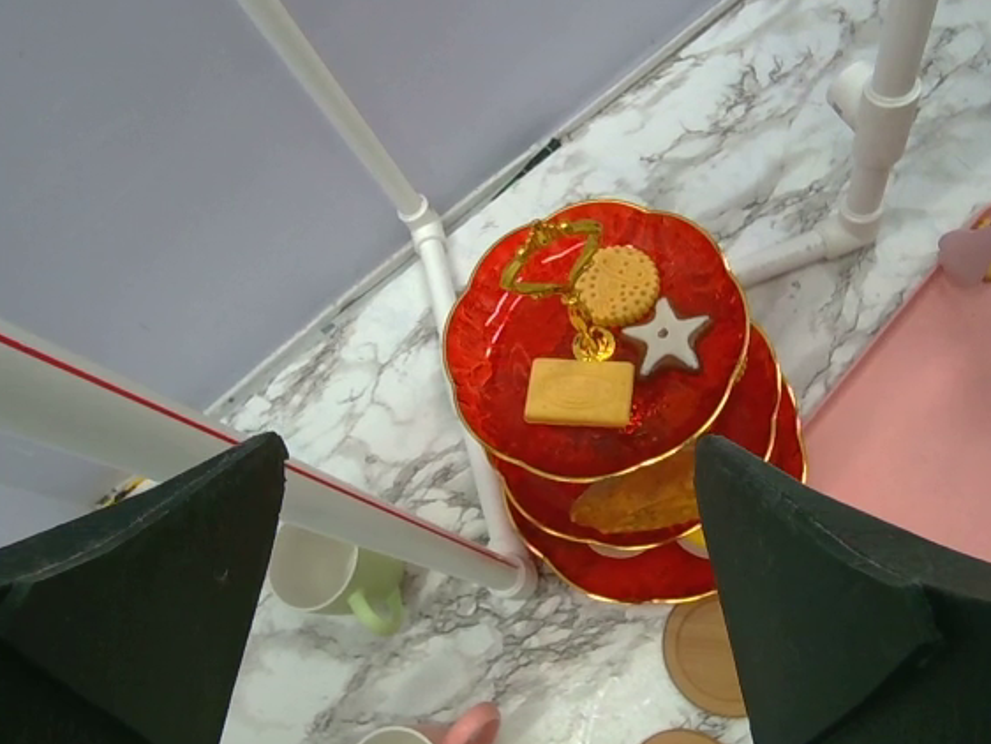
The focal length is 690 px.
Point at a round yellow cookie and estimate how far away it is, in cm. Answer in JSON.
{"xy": [616, 288], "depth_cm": 37.9}
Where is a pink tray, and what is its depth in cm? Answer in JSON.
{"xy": [946, 434], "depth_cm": 50.6}
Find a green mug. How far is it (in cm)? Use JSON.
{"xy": [327, 575], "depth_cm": 56.3}
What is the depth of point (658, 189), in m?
0.676
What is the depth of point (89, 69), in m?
0.471
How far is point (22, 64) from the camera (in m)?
0.449
